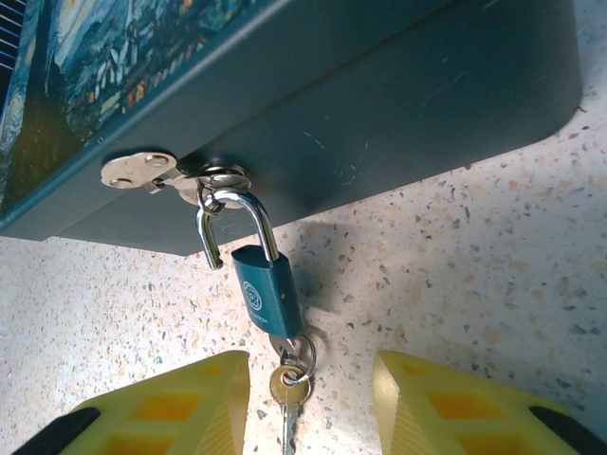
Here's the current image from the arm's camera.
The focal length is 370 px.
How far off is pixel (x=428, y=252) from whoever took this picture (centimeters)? Estimated at 10.4 cm.
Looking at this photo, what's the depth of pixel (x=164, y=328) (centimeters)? 17.9 cm from the camera.
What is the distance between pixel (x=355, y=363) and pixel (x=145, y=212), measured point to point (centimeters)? Just about 8.2 cm.
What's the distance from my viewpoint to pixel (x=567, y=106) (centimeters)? Roughly 8.2 cm.
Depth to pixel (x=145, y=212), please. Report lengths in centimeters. Depth: 12.0 cm.
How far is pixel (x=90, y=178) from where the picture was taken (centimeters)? Its depth is about 8.9 cm.
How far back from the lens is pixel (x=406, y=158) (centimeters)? Estimated at 9.5 cm.
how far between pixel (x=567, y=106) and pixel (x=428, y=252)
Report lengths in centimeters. Estimated: 4.7 cm.
